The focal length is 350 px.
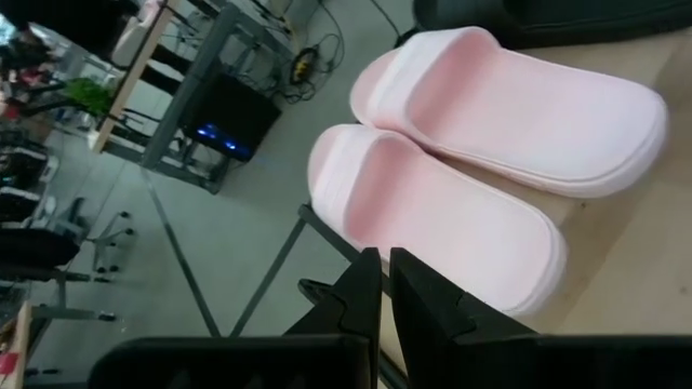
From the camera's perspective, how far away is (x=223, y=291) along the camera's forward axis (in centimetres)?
219.2

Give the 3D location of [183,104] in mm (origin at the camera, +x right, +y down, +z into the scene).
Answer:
(-1056, -599, 2219)

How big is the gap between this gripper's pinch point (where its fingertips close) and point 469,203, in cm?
15.2

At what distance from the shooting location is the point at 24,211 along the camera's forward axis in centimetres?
469.9

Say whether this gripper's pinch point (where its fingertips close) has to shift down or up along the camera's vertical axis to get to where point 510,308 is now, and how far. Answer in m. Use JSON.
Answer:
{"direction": "down", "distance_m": 0.045}

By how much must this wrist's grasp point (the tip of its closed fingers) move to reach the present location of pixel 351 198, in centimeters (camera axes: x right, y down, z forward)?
(-0.8, -1.9, 15.9)

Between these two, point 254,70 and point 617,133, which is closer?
point 617,133

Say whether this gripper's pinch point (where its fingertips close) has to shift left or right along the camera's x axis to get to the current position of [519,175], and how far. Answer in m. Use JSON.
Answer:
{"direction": "right", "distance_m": 0.102}

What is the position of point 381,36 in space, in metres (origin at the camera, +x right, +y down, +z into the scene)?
(0.185, -0.930, 2.000)

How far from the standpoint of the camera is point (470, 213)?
23.9 centimetres

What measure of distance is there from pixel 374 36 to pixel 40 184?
5355 millimetres

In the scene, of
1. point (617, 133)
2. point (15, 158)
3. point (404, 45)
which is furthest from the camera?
point (15, 158)

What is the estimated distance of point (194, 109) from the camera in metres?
2.16

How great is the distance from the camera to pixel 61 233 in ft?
10.17

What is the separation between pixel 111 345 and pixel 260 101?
2.44 metres

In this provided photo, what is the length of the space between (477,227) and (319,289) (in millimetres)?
306

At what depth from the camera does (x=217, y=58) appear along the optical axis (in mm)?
2221

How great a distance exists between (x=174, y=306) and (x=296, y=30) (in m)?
2.23

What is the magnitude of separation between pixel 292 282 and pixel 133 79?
1.52m

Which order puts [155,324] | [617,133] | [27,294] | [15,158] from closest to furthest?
[617,133], [155,324], [27,294], [15,158]

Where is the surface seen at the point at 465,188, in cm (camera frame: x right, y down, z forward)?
(8.3, -0.7, 24.8)

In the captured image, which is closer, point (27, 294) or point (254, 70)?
point (254, 70)

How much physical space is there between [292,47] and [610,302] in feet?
8.72

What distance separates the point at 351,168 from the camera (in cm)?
27.4

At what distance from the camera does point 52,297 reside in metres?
3.15

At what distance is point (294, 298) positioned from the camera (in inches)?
70.20

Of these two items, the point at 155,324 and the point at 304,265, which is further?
the point at 155,324
